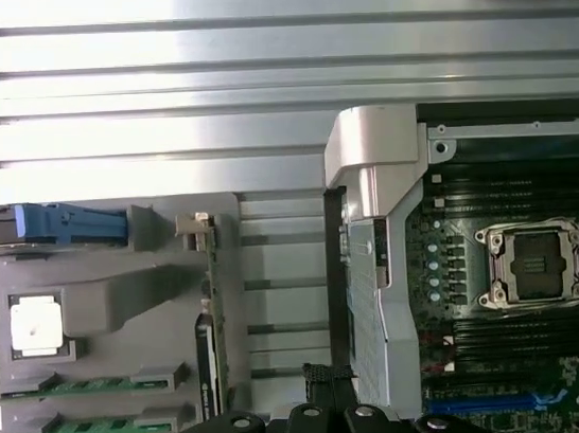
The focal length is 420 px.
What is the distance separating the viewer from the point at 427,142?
0.695 ft

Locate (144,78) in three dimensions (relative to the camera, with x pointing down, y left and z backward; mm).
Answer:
(-124, 130, -384)

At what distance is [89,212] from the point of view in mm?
283

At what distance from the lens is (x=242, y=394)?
365mm

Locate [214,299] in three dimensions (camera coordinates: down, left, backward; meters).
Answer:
(0.058, 0.052, -0.296)

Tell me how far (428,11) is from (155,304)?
353 millimetres

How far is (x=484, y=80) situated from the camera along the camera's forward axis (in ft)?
1.244

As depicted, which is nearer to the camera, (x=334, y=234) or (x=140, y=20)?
(x=334, y=234)

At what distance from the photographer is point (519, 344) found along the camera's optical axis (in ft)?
1.147

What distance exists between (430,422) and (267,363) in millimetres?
290

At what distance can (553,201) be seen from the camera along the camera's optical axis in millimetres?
354

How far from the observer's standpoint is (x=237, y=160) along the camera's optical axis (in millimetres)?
378

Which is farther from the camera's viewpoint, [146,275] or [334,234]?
[334,234]

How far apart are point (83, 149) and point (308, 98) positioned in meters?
0.207

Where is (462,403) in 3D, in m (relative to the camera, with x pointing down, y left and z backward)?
(0.160, -0.148, -0.345)

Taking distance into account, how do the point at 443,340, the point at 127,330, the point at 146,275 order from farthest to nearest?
1. the point at 127,330
2. the point at 443,340
3. the point at 146,275

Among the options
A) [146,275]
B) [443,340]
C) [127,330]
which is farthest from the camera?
[127,330]

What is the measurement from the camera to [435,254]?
0.355 meters

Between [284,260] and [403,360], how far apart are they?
0.602 feet

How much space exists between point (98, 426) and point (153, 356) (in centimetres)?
7.1

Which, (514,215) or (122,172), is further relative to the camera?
(122,172)

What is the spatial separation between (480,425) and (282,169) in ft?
0.932

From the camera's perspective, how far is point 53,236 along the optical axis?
0.783 ft
